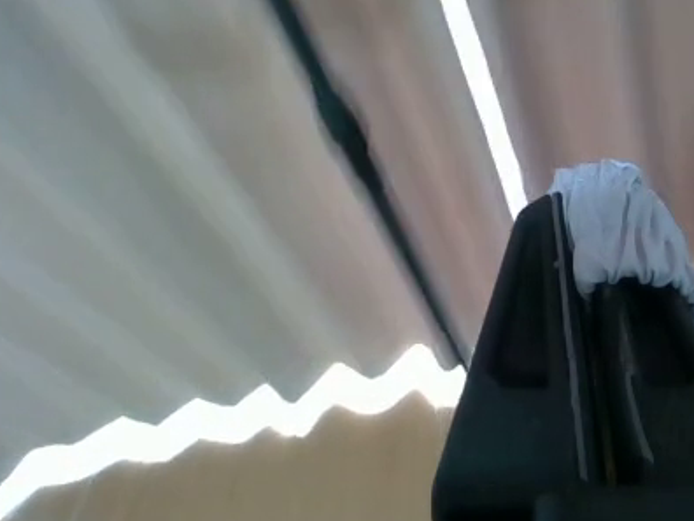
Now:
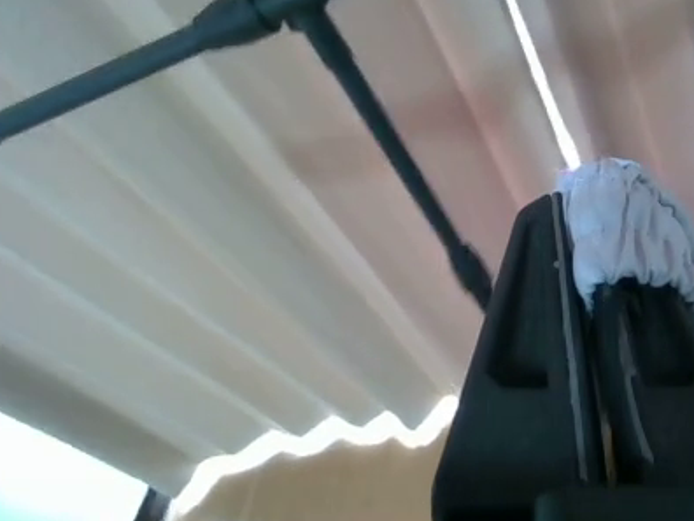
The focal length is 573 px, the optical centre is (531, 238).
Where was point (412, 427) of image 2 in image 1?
[292, 400]
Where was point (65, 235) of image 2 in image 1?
out of view
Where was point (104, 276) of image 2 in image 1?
out of view
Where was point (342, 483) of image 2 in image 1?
[202, 471]
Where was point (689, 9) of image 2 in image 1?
out of view
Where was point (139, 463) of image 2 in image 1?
out of view
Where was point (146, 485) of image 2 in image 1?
out of view
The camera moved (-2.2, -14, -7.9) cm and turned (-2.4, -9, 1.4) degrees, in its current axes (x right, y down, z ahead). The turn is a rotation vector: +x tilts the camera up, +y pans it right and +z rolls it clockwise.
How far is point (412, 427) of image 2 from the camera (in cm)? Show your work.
Match in image 1: (292, 400)
Lens distortion: small
Corrected for the turn = (292, 400) rotated by (2.4, 9, -1.4) degrees = (397, 371)
Parallax in y = 371 - 427 = -56 px
Pixels from centre = 371 - 238 = 133 px
Depth = (focal length × move down - pixels from centre × move ahead) / parallax = (573 × (-14) - 133 × (-7.9)) / (-56) = (-8022 - (-1050.7)) / (-56) = -6971.3 / (-56) = 124.5 cm
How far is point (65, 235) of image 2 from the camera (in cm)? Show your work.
Match in image 1: out of view, so can't triangulate
Estimated depth ≈ 85.2 cm
